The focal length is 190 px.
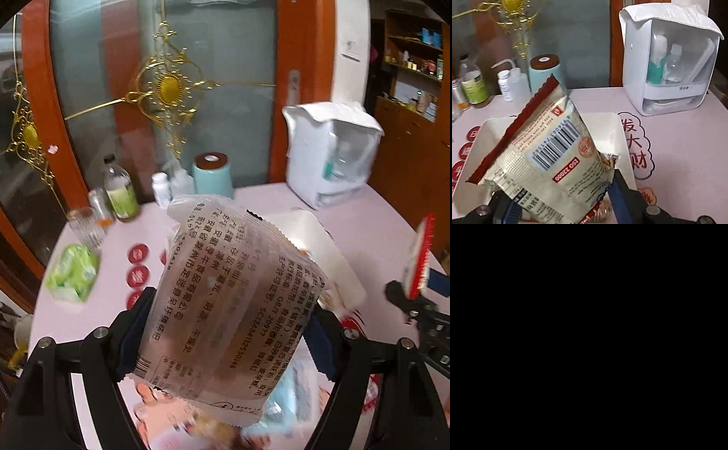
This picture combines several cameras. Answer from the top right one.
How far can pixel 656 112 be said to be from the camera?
1.698ft

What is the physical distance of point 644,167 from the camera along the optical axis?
396mm

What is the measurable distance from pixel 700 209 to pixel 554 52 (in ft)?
1.95

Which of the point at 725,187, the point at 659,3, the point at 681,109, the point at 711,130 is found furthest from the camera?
the point at 681,109

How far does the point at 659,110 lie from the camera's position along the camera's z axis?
0.51m

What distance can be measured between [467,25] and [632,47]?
1.700ft

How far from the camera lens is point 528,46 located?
57.0cm

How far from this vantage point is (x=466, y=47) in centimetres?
53.1

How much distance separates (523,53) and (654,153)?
0.49 meters

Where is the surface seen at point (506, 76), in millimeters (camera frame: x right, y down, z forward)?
(-256, -114, 544)

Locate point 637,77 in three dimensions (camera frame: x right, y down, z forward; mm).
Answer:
(122, -87, 468)

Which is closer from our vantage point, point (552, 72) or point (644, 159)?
point (644, 159)

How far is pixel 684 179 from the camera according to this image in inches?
14.39

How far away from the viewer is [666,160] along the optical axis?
0.41 m

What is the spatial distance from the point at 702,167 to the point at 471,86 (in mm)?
684

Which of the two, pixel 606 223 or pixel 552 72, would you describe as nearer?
pixel 606 223

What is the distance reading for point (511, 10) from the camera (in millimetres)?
478

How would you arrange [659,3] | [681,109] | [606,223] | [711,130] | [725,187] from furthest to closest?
[681,109] > [711,130] > [659,3] > [725,187] > [606,223]

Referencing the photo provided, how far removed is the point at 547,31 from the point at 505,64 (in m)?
0.19

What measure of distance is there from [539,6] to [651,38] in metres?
0.34

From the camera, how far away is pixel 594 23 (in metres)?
0.55

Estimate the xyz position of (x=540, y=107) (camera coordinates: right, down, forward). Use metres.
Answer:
(-0.022, -0.002, 0.084)

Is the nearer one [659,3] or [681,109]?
[659,3]
